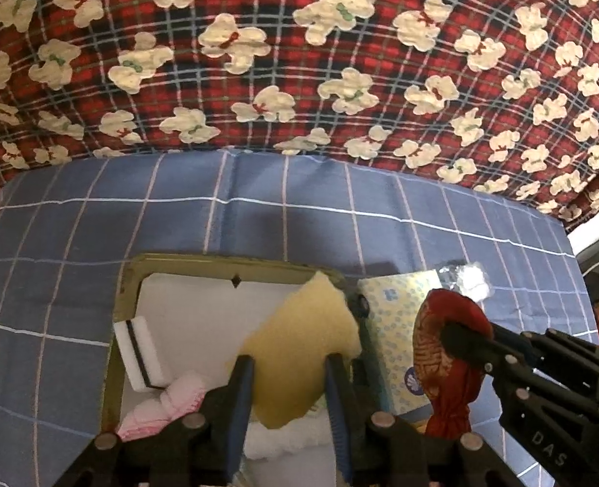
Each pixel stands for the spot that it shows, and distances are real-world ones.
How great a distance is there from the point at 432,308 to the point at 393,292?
0.371 feet

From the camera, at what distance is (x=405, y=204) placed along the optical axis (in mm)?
418

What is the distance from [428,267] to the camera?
1.180 feet

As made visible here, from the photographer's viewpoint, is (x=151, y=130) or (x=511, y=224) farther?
(x=511, y=224)

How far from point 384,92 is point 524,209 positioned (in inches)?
17.50

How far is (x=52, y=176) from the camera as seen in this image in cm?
33.3

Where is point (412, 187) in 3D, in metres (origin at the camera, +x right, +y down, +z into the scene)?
(0.179, -0.093, 0.445)

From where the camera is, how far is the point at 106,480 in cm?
4.0

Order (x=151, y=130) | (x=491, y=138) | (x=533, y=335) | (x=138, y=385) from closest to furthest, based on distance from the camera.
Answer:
(x=533, y=335) < (x=138, y=385) < (x=151, y=130) < (x=491, y=138)

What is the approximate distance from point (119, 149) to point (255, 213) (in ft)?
0.756

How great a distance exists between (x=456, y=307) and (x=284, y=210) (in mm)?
253

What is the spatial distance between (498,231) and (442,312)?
410 millimetres

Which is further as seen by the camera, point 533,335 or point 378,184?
point 378,184

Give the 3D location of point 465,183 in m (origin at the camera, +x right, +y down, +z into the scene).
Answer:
(0.309, -0.122, 0.490)

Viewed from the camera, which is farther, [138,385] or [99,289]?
[99,289]

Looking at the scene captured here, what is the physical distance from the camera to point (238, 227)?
0.334m

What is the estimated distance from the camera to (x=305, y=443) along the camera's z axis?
0.196 m

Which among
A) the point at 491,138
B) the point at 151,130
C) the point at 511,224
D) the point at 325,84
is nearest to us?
the point at 325,84

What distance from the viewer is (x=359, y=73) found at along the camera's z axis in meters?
0.299

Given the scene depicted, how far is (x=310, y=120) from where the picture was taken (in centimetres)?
36.2

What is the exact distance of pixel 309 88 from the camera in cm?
31.6

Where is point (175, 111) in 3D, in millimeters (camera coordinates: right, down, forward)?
(-147, -167, 317)

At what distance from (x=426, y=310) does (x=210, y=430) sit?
0.134 metres
